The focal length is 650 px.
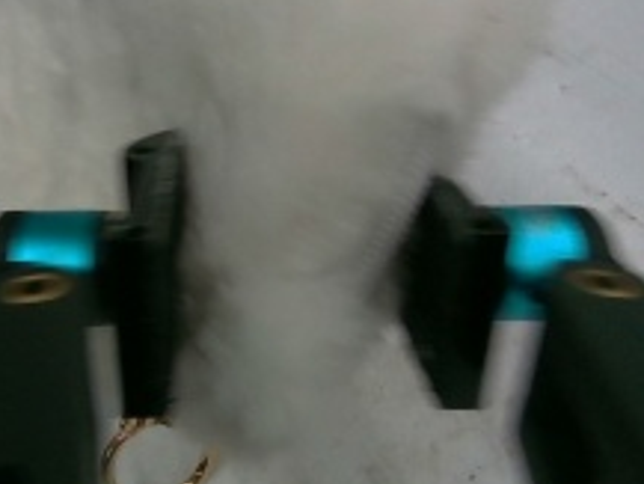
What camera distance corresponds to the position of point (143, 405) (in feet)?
0.295

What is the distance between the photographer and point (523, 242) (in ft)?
0.299

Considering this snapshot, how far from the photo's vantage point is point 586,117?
0.215 metres

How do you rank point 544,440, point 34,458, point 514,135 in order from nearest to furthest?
point 34,458 < point 544,440 < point 514,135

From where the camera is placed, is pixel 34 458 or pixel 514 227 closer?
pixel 34 458

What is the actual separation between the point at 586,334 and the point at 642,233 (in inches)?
5.05

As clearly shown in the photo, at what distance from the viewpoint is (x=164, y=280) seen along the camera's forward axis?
0.085 meters

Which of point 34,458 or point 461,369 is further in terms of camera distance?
point 461,369

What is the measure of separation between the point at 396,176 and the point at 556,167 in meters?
0.124

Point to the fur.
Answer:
(301, 87)

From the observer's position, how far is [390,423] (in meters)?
0.159

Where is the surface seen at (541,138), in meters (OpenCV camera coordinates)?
(0.067, -0.033, 0.211)

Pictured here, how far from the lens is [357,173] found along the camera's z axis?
0.305 feet

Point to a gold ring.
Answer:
[152, 473]

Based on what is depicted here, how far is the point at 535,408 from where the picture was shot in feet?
0.266

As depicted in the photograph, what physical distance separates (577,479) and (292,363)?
40 millimetres

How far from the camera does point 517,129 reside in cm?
21.5

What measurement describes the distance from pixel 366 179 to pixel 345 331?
24 mm

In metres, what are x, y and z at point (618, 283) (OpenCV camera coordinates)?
(0.035, 0.005, 0.082)
